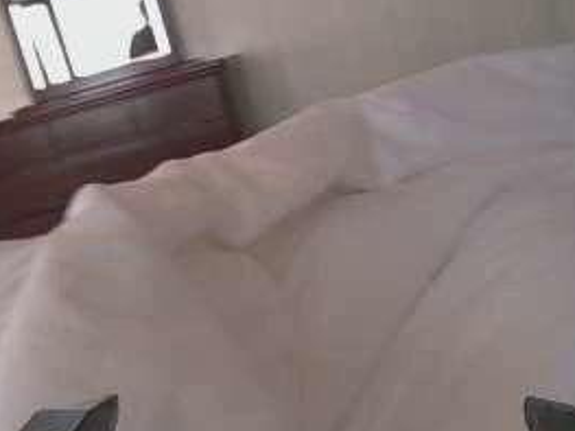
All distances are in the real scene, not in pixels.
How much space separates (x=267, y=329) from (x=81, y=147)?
9.836 ft

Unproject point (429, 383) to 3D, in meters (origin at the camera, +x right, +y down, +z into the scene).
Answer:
(0.084, 0.100, 0.509)

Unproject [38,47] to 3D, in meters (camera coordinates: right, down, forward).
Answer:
(-1.085, -0.734, 3.723)

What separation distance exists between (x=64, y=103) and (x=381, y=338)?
117.02 inches

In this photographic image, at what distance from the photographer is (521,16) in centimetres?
364.5

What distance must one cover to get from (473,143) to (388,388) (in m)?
0.357

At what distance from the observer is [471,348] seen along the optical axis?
53.0 cm

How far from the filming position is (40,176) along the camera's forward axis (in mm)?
3405

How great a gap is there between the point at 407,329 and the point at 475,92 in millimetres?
395

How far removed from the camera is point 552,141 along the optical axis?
95.5cm

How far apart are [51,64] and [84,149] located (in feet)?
1.932

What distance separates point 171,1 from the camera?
145.27 inches

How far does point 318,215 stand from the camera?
0.639 m

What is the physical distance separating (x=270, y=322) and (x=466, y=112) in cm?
42.1

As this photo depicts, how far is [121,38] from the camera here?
371.1 cm

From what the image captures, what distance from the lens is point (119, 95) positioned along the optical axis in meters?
3.325

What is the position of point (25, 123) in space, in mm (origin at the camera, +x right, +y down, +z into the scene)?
(-1031, -361, 3361)

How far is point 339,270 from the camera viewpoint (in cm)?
59.6
